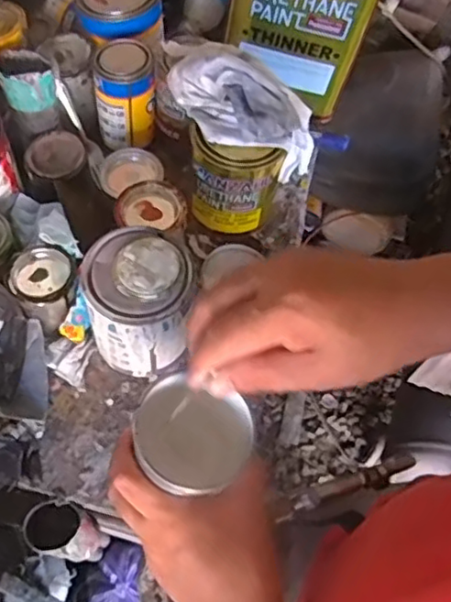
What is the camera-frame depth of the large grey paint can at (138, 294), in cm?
60.5
